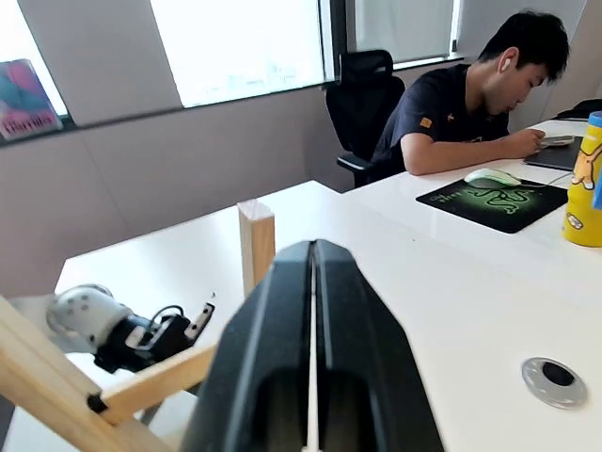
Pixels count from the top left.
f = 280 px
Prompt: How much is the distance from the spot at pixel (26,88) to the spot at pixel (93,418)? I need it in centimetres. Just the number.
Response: 162.6

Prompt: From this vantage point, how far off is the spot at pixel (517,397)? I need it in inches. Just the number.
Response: 11.4

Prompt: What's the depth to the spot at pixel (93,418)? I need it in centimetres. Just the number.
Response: 19.8

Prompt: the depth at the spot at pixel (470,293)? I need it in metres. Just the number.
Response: 0.427

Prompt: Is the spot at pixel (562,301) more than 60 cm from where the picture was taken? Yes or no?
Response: No

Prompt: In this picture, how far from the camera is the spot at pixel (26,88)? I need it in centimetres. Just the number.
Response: 119.0

